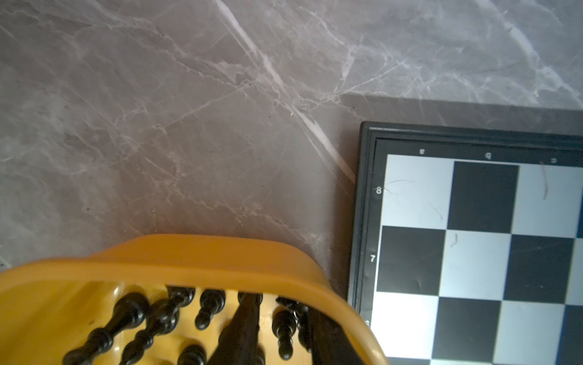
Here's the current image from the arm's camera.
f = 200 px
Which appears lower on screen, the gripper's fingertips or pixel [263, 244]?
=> the gripper's fingertips
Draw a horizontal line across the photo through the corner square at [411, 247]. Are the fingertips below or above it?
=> below
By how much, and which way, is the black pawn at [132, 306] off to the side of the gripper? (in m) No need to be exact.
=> left: 0.09 m
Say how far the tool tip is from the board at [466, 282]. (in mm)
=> 104 mm
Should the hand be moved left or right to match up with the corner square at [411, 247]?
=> right
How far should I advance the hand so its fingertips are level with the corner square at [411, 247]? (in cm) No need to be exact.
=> 2 cm
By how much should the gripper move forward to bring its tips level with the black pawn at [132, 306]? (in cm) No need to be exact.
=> 2 cm
